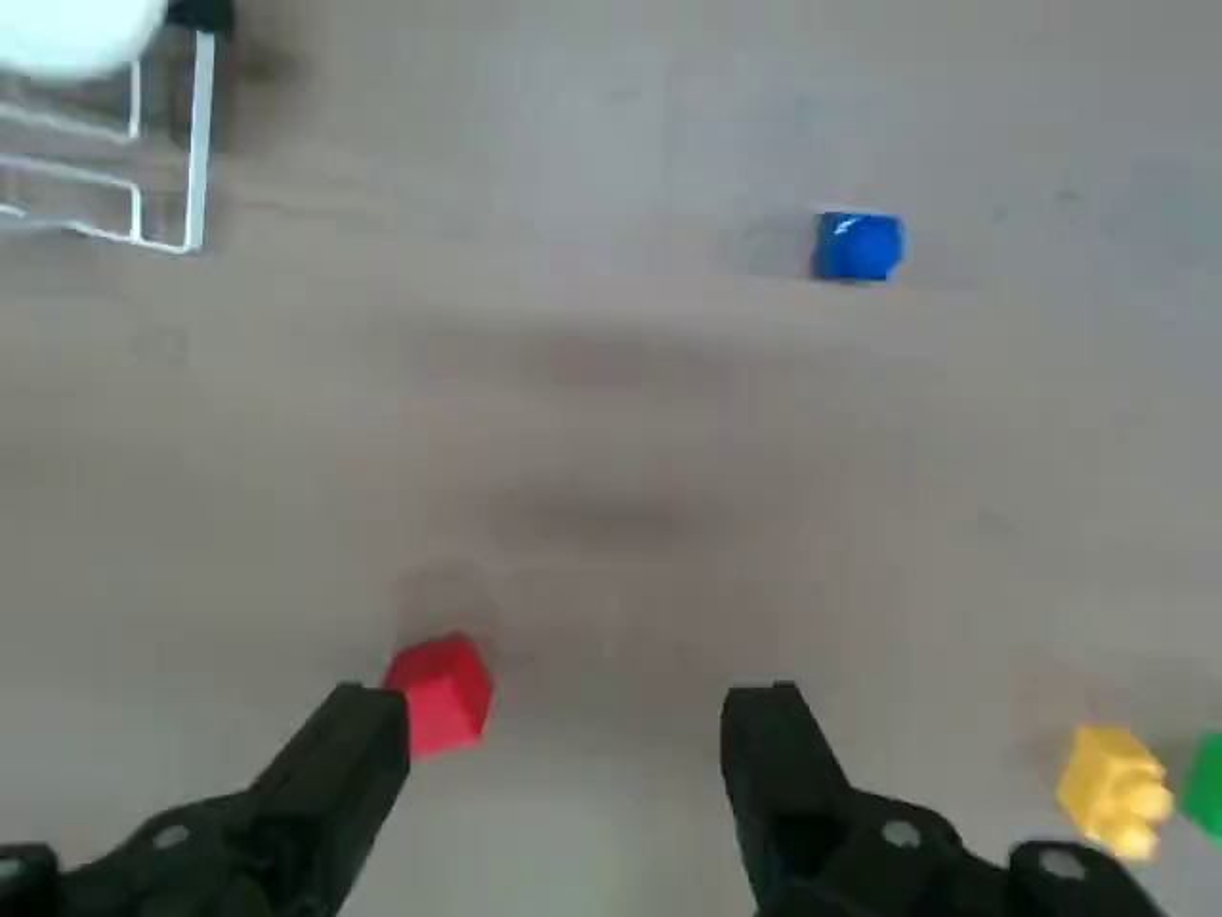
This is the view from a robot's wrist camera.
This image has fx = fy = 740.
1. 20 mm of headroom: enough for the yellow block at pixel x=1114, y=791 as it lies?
no
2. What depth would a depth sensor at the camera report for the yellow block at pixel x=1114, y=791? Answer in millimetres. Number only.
461
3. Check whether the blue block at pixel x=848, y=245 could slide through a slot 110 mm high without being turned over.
yes
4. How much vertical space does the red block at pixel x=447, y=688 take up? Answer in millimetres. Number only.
56
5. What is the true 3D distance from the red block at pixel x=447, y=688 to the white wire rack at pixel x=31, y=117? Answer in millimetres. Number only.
371
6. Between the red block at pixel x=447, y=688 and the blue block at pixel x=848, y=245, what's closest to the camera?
blue block
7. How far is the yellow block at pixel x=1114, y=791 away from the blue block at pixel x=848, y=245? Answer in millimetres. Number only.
386
